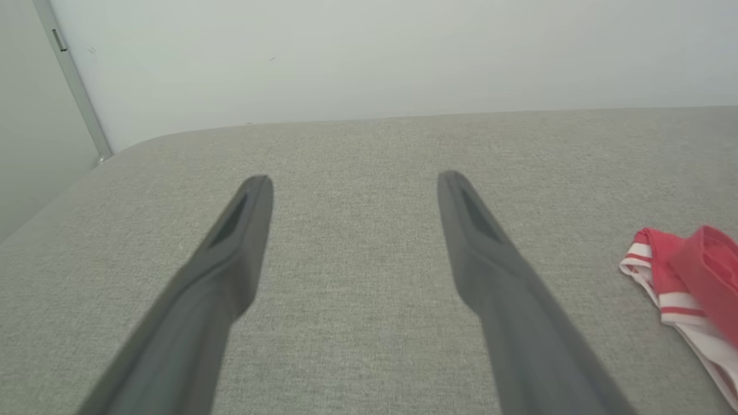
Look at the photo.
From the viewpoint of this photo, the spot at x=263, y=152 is 45.2cm away.
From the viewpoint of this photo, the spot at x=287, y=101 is 70.3cm away.
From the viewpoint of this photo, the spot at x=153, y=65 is 68.5cm away.
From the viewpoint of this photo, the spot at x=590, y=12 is 57.0cm away.
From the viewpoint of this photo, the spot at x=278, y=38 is 63.8cm away.
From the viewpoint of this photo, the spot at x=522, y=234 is 29.7cm away.
